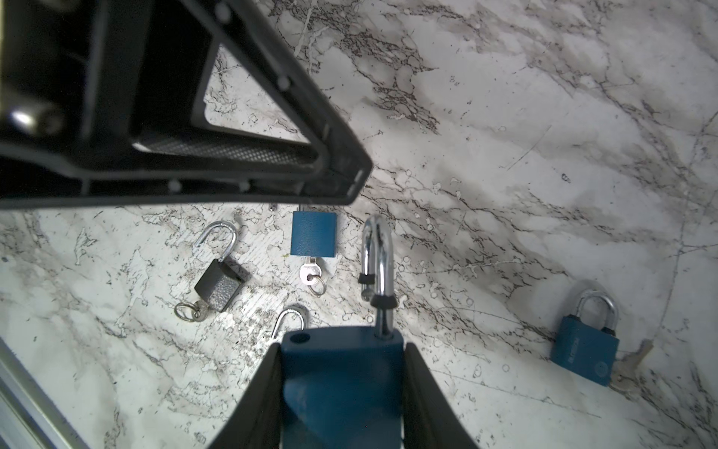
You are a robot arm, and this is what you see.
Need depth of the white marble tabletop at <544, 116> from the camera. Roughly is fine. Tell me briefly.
22 cm or so.

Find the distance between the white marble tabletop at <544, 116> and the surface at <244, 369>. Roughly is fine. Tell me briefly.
About 33 cm.

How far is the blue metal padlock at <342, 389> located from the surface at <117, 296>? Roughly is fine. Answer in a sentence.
I get 25 cm.

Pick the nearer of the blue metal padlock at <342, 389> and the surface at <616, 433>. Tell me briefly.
Closer: the blue metal padlock at <342, 389>

